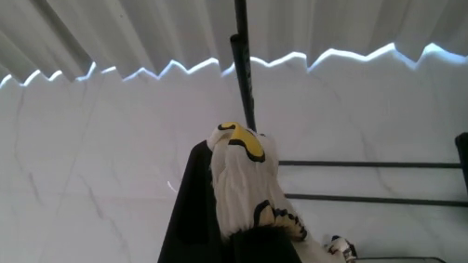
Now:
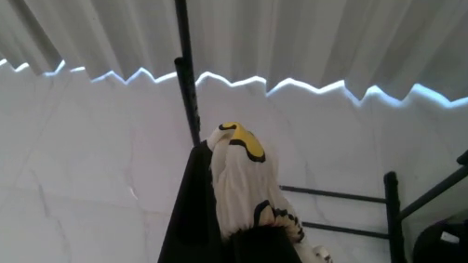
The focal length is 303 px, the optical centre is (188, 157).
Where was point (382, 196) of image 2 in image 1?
[457, 161]
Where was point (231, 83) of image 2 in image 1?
[268, 63]
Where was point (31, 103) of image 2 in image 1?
[69, 110]
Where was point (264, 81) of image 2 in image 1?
[304, 56]
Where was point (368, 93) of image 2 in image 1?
[425, 53]
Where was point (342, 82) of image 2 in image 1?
[392, 45]
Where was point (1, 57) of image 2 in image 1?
[34, 68]
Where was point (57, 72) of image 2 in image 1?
[89, 76]
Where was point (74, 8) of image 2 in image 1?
[102, 8]
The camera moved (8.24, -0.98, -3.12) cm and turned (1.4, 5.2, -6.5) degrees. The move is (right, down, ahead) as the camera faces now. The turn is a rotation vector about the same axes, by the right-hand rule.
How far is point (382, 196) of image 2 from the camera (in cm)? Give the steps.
In image 1: (457, 161)
Lens distortion: small
Corrected for the turn = (457, 161) rotated by (-1.4, -5.2, 6.5) degrees = (409, 195)
Shift in x = 409 - 382 = 27 px
Pixels from centre = 409 - 188 = 221 px
Depth = (focal length · move right - pixels from centre · move ahead) / shift = (303 · 8.24 - 221 · (-3.12)) / 27 = (2496.72 - (-689.52)) / 27 = 3186.24 / 27 = 118.0 cm
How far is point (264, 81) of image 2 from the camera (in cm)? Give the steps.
In image 1: (304, 56)
Lens distortion: small
Corrected for the turn = (304, 56) rotated by (-1.4, -5.2, 6.5) degrees = (283, 79)
Shift in x = 283 - 264 = 19 px
Pixels from centre = 283 - 188 = 95 px
Depth = (focal length · move right - pixels from centre · move ahead) / shift = (303 · 8.24 - 95 · (-3.12)) / 19 = (2496.72 - (-296.4)) / 19 = 2793.12 / 19 = 147.0 cm
